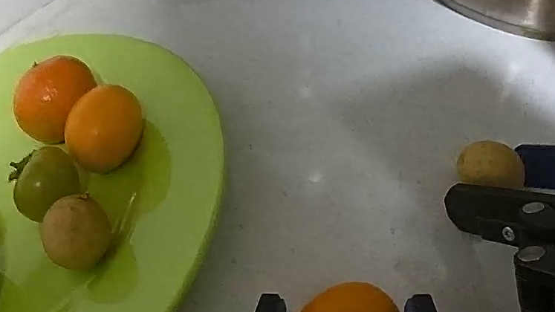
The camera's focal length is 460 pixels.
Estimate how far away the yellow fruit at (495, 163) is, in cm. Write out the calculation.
Physical size ≈ 2.7 cm
Edge pixels: (456, 160), (523, 166)
Size in the image = sqrt((523 - 456)^2 + (166 - 160)^2) = 67 px
Distance from the camera = focal length * physical size / size in the image = 460 * 2.7 / 67 = 18.5 cm
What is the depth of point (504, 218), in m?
0.14
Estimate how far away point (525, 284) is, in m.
0.10
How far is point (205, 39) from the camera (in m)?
0.25
